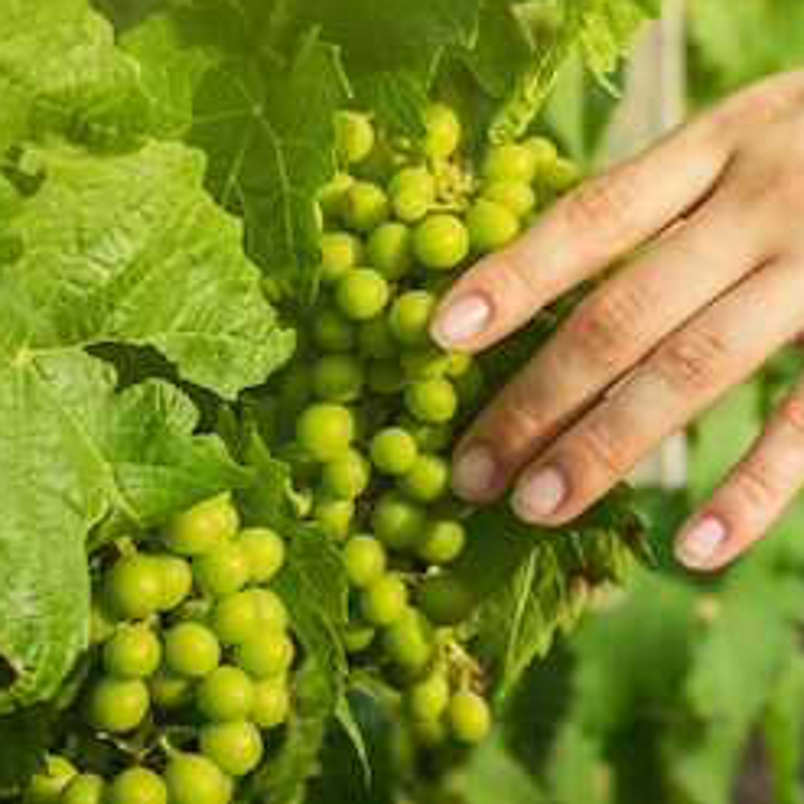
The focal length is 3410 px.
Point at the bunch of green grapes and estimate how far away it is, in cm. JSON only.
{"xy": [405, 395], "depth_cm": 81.3}
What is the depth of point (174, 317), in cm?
75.4
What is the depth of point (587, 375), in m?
0.81
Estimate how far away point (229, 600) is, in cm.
76.0
